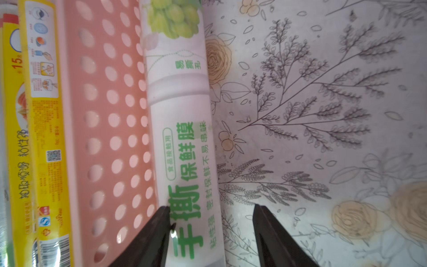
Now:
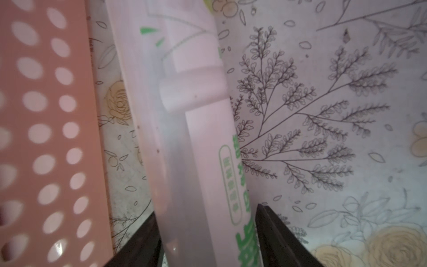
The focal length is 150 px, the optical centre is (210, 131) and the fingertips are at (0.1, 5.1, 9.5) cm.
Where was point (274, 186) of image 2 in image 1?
[296, 146]
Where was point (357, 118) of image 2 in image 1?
[370, 82]
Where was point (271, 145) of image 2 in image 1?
[291, 111]
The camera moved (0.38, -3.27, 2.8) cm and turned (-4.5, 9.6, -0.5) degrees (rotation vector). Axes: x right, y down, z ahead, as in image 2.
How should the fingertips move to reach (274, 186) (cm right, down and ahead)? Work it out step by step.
In image 1: (296, 146)
Lens distortion: small
Corrected for the turn = (296, 146) rotated by (4.5, -9.6, 0.5) degrees = (265, 134)
Parallax in y = 134 - 186 = -52 px
Pixels from centre = 134 - 131 = 3 px
Depth = (focal length * move down - pixels from centre * move ahead) / parallax = (150 * (-3.27) - 3 * 2.8) / (-52) = (-490.5 - 8.4) / (-52) = -498.9 / (-52) = 9.6 cm
Right of the camera: about 4.1 cm
Down from the camera: about 3.3 cm
From the fingertips = (right, down, depth) - fingertips = (4.1, 3.3, 9.6) - (0.1, 5.1, 9.5) = (4.0, -1.8, 0.1) cm
If I closed now, would that point be between the fingertips? maybe
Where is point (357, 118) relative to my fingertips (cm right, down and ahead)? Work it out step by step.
In image 1: (370, 82)
Lens distortion: small
Corrected for the turn = (370, 82) rotated by (4.5, -9.6, 0.5) degrees = (328, 78)
Parallax in y = 78 - 118 = -40 px
Pixels from centre = 78 - 131 = -53 px
Depth = (focal length * move down - pixels from centre * move ahead) / parallax = (150 * (-3.27) - (-53) * 2.8) / (-40) = (-490.5 - (-148.4)) / (-40) = -342.1 / (-40) = 8.6 cm
Right of the camera = (x - centre x) * depth / focal length = (357 - 210) * 8.6 / 150 = 8.4 cm
Down from the camera = (y - centre y) * depth / focal length = (118 - 131) * 8.6 / 150 = -0.7 cm
From the fingertips = (right, down, depth) - fingertips = (8.4, -0.7, 8.6) - (0.1, 5.1, 9.5) = (8.3, -5.8, -0.9) cm
If I closed now, would that point be between the fingertips? no
